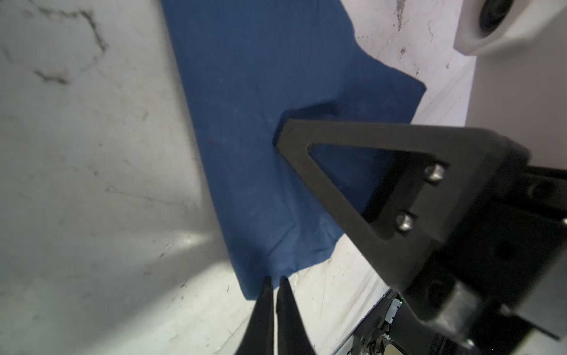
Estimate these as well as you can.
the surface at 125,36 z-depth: 6.4 cm
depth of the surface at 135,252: 8.0 cm
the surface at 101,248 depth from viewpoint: 7.3 cm
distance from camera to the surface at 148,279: 8.6 cm
